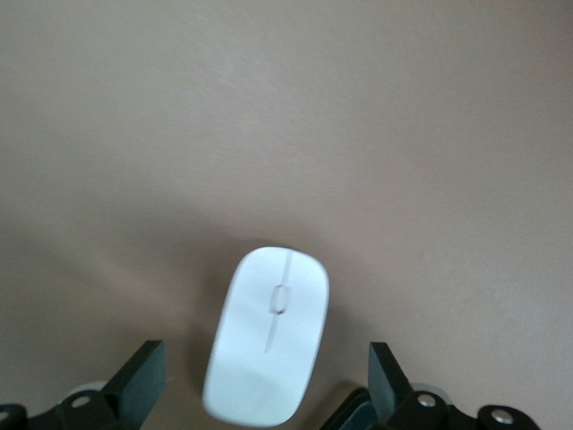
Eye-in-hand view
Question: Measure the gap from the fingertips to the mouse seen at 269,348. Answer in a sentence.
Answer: The straight-line distance between the gripper tips and the mouse seen at 269,348 is 4.5 cm.

